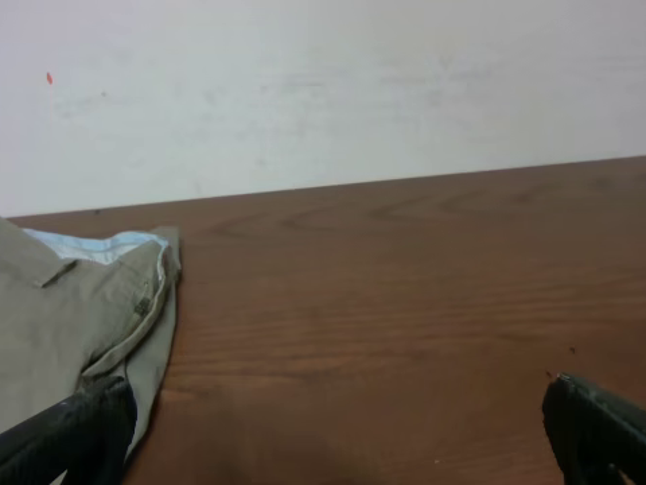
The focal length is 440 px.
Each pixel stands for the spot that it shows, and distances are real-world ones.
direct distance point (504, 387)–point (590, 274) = 19.2 cm
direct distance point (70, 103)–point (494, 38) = 54.3 cm
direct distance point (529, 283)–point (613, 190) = 29.2 cm
